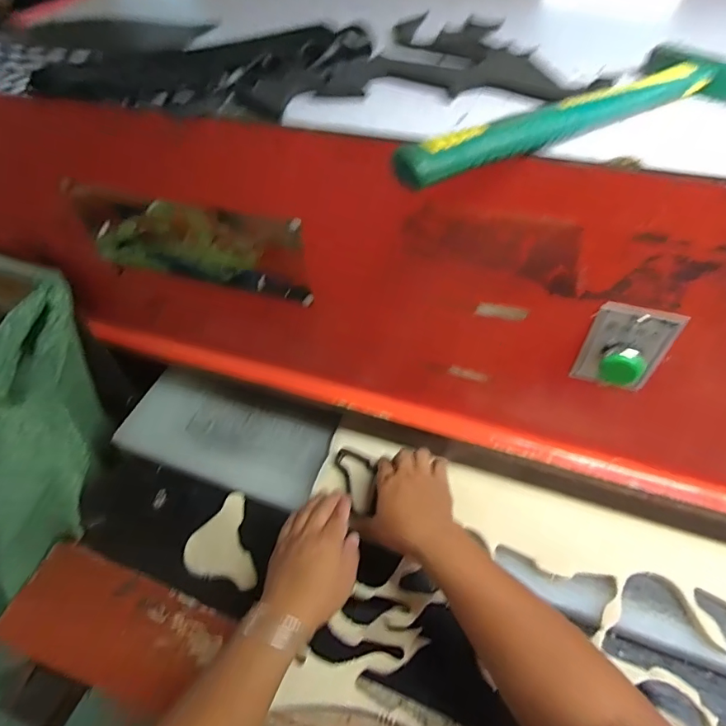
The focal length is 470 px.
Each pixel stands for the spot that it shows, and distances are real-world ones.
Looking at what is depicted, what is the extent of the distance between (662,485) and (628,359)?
0.199 metres

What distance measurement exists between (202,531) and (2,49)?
23.54 inches

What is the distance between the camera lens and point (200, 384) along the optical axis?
0.707 meters

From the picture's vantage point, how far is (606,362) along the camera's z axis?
1.287 ft

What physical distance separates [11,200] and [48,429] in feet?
0.991

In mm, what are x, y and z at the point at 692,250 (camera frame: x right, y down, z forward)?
(227, -78, 322)

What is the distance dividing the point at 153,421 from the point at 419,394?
1.280ft

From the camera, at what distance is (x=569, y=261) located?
0.363m

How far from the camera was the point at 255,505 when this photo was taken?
61.8 cm

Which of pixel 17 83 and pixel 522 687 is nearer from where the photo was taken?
pixel 522 687

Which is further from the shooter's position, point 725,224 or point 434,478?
point 434,478

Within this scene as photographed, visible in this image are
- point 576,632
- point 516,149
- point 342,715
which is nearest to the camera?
point 516,149

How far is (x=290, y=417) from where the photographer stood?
2.215ft

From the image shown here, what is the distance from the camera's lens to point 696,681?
49.1cm

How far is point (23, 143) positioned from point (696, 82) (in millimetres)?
656

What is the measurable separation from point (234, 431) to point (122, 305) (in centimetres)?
22.4

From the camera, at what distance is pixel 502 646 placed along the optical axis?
38.5 centimetres

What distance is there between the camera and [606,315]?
0.384m

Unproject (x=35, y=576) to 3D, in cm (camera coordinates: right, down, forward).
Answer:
(-39.7, 25.9, 56.7)

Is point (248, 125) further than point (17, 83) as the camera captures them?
No

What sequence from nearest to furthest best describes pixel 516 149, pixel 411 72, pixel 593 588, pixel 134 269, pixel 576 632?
1. pixel 516 149
2. pixel 576 632
3. pixel 411 72
4. pixel 593 588
5. pixel 134 269

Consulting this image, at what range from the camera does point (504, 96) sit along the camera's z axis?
1.270 feet

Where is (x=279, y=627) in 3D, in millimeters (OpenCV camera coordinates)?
(-74, 235, 415)
